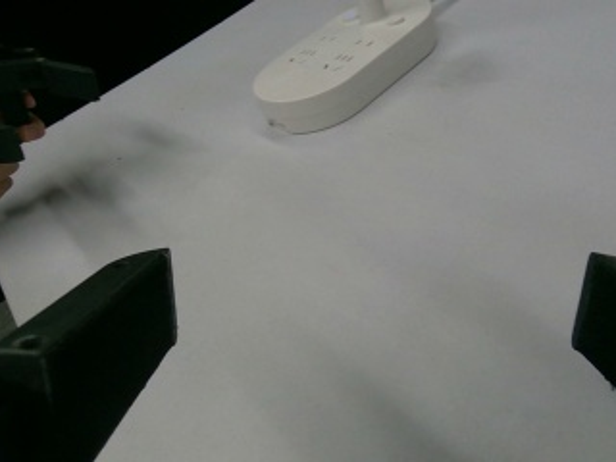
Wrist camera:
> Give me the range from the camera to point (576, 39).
About 28.9 cm.
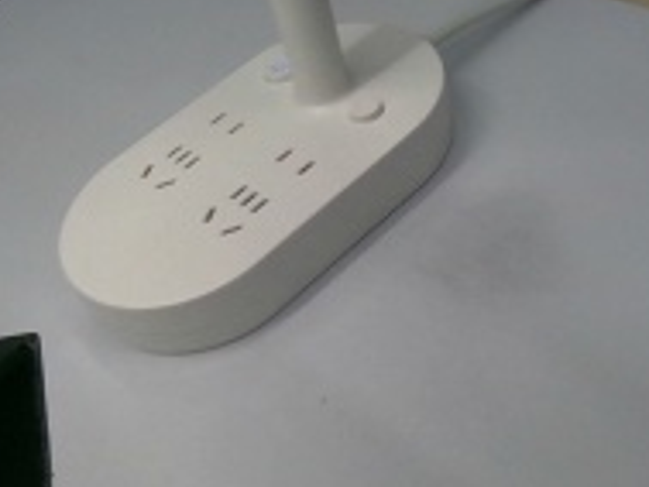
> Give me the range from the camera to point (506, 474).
About 21.9 cm.
